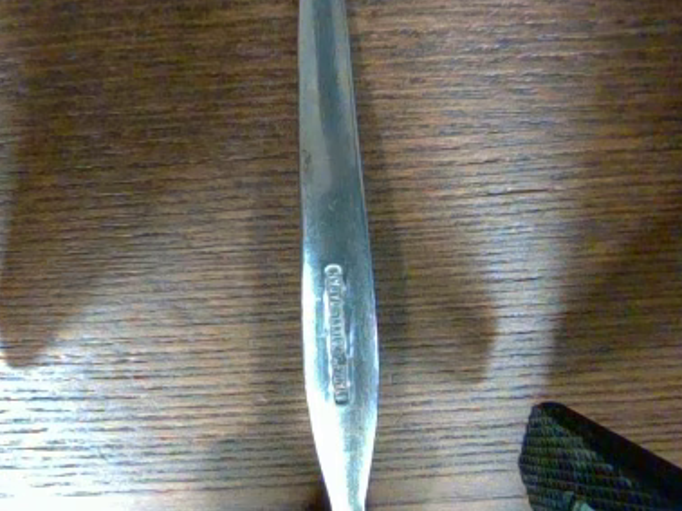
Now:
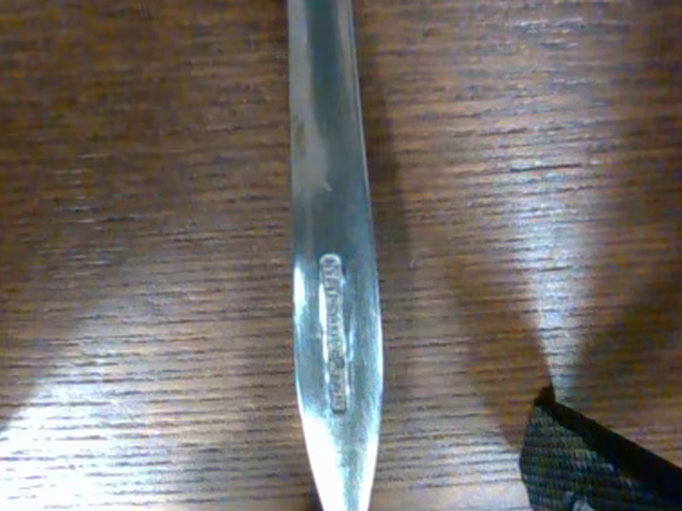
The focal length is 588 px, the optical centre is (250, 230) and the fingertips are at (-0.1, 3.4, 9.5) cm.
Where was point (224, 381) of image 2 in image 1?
[240, 377]
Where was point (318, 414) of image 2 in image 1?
[323, 404]
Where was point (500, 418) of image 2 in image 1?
[486, 412]
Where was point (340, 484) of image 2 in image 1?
[342, 468]
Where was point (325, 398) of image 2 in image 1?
[329, 389]
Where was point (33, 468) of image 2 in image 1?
[67, 457]
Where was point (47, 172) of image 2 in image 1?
[94, 194]
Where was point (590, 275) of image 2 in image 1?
[560, 284]
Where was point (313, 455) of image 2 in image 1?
[319, 446]
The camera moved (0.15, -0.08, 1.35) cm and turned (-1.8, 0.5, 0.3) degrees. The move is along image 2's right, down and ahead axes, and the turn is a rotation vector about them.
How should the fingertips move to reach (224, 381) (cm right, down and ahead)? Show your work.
Match in image 1: (240, 377)
Lens distortion: small
With the camera's turn undone = (240, 377) rotated by (1.8, -0.5, -0.3) degrees = (236, 358)
Shift in y = 358 - 381 = -23 px
Pixels from centre = 358 - 230 = 128 px
Depth = (focal length * move down - pixels from centre * move ahead) / shift = (588 * (-0.08) - 128 * 1.35) / (-23) = (-47.04 - 172.8) / (-23) = -219.84 / (-23) = 9.6 cm
Right of the camera = (x - centre x) * depth / focal length = (224 - 250) * 9.6 / 588 = -0.4 cm
Down from the camera = (y - centre y) * depth / focal length = (381 - 230) * 9.6 / 588 = 2.5 cm
Offset = (right, down, depth) - fingertips = (-0.4, 2.5, 9.6) - (-0.1, 3.4, 9.5) = (-0.3, -0.9, 0.1) cm
Between the fingers? yes
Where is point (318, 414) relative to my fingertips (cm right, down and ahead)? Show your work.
Match in image 1: (323, 404)
Lens distortion: small
With the camera's turn undone = (323, 404) rotated by (1.8, -0.5, -0.3) degrees = (318, 384)
Shift in y = 384 - 414 = -30 px
Pixels from centre = 384 - 230 = 154 px
Depth = (focal length * move down - pixels from centre * move ahead) / shift = (588 * (-0.08) - 154 * 1.35) / (-30) = (-47.04 - 207.9) / (-30) = -254.94 / (-30) = 8.5 cm
Right of the camera = (x - centre x) * depth / focal length = (318 - 250) * 8.5 / 588 = 1.0 cm
Down from the camera = (y - centre y) * depth / focal length = (414 - 230) * 8.5 / 588 = 2.7 cm
Offset = (right, down, depth) - fingertips = (1.0, 2.7, 8.5) - (-0.1, 3.4, 9.5) = (1.1, -0.7, -1.0) cm
Between the fingers? maybe
